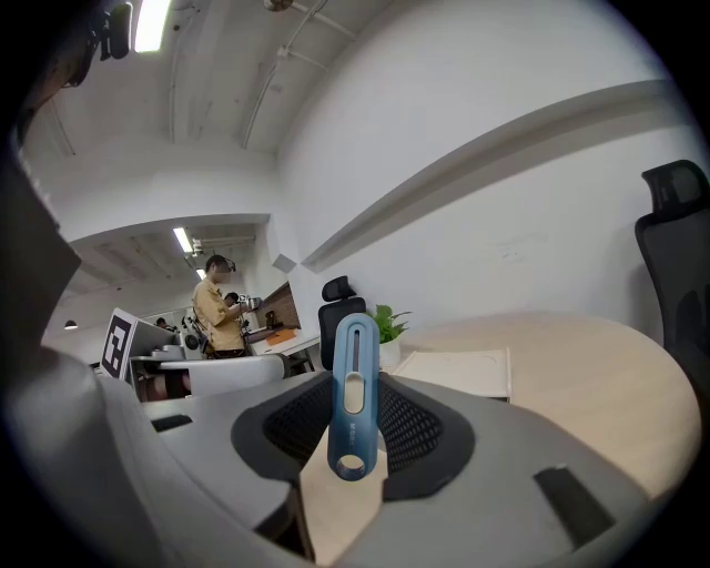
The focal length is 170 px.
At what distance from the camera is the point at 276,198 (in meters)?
1.704

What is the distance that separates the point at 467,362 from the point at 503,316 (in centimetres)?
51.9

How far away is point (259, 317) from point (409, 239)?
5.167 metres

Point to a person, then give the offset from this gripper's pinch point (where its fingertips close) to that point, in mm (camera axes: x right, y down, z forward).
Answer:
(214, 312), offset (-1056, 145, 941)

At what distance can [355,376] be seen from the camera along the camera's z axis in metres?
0.098

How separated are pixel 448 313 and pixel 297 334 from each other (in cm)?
143.5

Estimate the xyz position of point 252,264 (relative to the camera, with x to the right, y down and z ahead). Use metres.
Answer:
(-2.617, -0.557, 3.886)

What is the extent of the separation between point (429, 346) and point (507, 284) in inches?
17.82

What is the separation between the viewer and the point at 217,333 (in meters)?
1.106

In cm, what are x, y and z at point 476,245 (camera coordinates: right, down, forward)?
(56.8, -18.9, 66.5)

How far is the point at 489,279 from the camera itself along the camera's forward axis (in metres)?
0.645

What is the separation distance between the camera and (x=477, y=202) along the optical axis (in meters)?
0.616

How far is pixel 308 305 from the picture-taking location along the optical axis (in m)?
1.761

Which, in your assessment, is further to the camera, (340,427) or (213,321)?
(213,321)

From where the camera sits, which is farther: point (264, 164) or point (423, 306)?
point (264, 164)

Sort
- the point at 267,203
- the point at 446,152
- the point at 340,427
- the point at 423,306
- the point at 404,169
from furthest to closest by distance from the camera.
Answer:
the point at 267,203, the point at 423,306, the point at 404,169, the point at 446,152, the point at 340,427

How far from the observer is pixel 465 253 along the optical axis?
71.0cm

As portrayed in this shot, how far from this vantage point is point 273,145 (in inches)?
64.55
